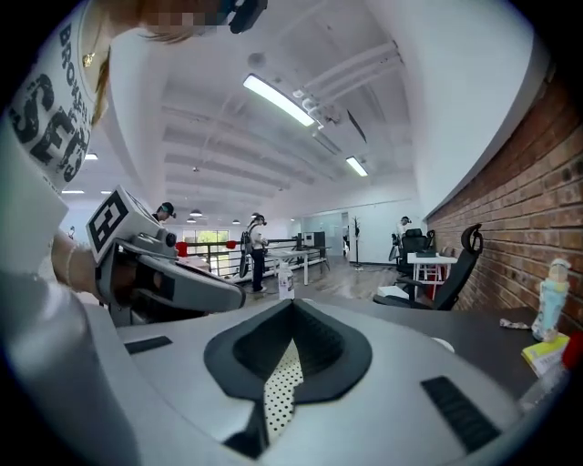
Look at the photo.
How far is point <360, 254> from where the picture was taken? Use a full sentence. The distance from the camera to point <360, 254> is 473.7 cm.
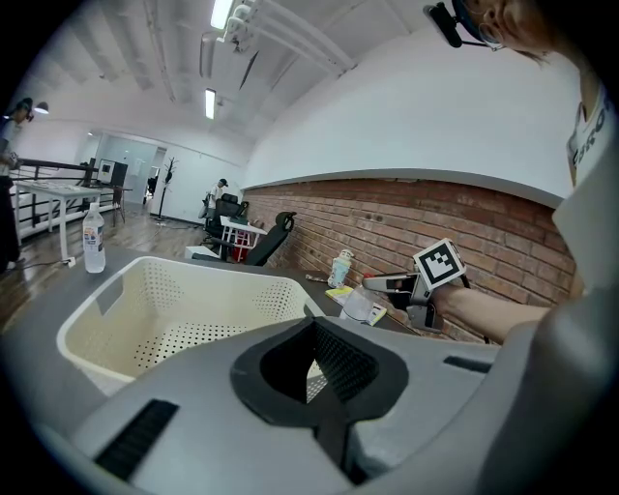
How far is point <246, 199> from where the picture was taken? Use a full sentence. The distance from the camera to point <246, 199> is 362.7 cm.
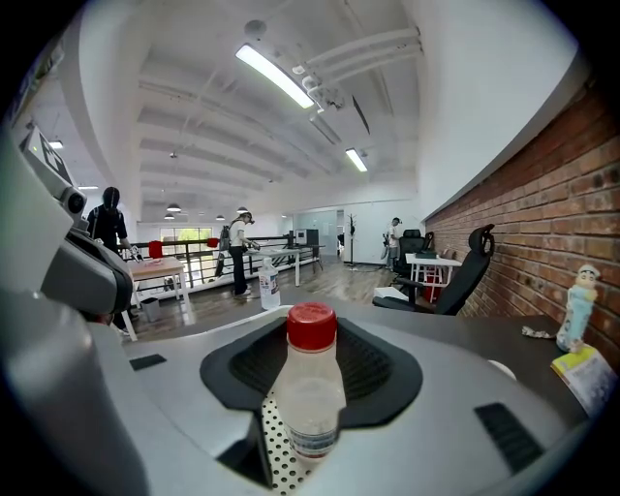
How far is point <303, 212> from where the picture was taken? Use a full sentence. The distance from the camera to point <303, 212> is 586.6 cm.
